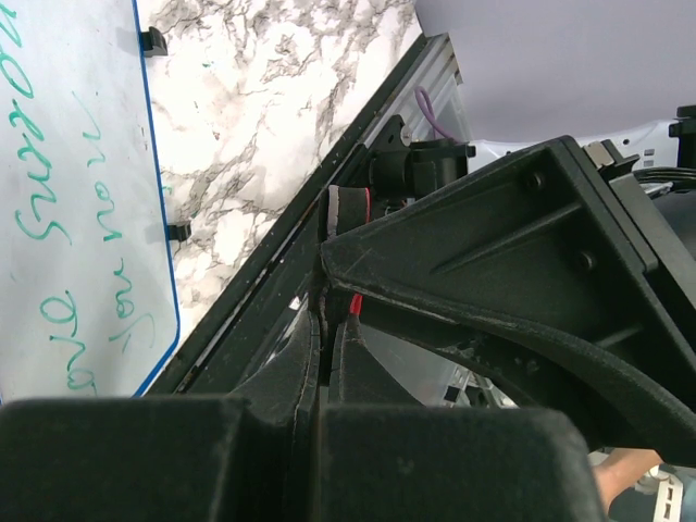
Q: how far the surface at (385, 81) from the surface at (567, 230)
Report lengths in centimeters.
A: 52.8 cm
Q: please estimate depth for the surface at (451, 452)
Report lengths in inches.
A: 1.2 in
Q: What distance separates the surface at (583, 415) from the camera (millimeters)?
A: 162 mm
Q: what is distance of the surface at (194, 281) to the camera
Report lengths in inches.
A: 15.4 in
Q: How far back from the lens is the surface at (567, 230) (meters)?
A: 0.132 m
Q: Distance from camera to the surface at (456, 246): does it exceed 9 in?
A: no
